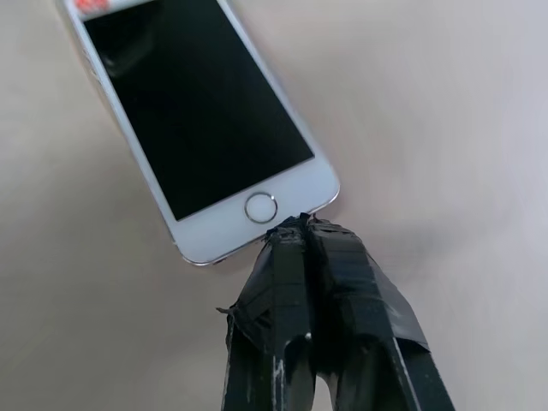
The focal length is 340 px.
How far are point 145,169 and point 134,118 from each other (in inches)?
0.80

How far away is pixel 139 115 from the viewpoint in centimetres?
12.2

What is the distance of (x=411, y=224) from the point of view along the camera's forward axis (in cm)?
13.2

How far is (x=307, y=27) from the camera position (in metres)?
0.148

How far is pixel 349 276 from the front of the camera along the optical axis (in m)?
0.065

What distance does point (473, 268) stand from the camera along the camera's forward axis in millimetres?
130

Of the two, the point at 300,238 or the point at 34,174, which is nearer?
the point at 300,238

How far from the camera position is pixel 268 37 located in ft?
0.469

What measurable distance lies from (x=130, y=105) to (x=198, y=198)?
4.3 cm

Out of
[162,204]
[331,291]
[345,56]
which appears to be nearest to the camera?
[331,291]

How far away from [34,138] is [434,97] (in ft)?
0.542

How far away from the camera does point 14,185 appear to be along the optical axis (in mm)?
119

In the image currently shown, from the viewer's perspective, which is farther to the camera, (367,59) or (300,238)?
(367,59)

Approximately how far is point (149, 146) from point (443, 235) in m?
0.116

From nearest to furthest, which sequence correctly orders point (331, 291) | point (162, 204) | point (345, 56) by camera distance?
point (331, 291)
point (162, 204)
point (345, 56)

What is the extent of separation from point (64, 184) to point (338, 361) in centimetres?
11.0

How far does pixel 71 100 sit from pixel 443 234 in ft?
0.501

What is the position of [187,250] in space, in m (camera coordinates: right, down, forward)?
(-0.027, 0.015, 0.111)

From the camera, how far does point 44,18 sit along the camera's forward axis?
0.133 meters

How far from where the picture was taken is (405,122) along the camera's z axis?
14.4cm

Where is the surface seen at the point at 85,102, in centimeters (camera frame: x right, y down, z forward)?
(-7.0, -3.9, 12.8)

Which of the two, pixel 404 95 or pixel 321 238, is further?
pixel 404 95

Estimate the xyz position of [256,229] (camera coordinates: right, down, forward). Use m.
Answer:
(-0.004, 0.008, 0.115)
